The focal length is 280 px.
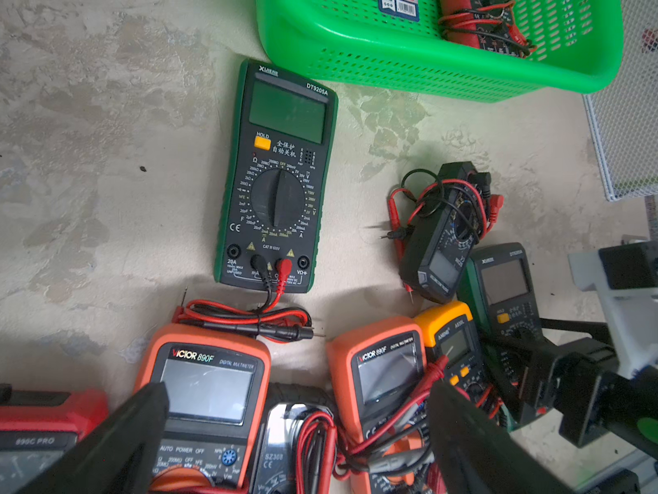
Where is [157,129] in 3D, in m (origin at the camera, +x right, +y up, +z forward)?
(-0.129, 0.083, 0.194)

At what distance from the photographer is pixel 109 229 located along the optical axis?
179mm

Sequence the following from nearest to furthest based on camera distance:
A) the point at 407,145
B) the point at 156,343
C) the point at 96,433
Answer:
the point at 96,433
the point at 156,343
the point at 407,145

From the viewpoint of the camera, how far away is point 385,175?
0.924 feet

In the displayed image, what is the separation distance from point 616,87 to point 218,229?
563 mm

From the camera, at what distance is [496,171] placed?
1.155 feet

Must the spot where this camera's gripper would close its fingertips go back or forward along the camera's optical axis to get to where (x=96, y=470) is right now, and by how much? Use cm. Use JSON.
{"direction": "back", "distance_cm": 3.8}

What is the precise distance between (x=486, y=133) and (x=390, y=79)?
0.161 metres

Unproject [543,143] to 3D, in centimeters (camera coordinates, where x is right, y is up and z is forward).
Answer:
(28.1, 12.9, 39.4)

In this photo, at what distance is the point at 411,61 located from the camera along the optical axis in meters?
0.188

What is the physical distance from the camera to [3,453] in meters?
0.120

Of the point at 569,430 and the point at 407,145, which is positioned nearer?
the point at 569,430

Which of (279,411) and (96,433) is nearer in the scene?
(96,433)

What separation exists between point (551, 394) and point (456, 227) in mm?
139

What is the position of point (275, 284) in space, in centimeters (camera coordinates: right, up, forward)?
(-4.1, -2.6, 20.3)

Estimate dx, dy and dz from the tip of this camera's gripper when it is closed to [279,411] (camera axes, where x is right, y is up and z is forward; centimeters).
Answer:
(-2.6, -6.1, 10.2)

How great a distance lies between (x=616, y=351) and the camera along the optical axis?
0.784ft

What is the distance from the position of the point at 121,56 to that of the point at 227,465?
10.77 inches

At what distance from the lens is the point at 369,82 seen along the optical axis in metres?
0.259

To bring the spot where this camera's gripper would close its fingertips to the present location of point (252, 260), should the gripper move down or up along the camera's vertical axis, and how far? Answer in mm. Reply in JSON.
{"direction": "up", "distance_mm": 39}

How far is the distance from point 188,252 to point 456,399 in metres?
0.187

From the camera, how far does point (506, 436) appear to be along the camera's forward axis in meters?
0.080

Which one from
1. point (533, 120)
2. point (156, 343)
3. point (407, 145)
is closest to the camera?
point (156, 343)

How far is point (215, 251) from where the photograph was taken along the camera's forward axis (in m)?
0.209

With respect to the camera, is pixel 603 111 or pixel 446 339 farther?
pixel 603 111

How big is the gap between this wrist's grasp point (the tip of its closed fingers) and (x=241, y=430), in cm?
11.0

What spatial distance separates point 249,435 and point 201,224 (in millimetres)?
142
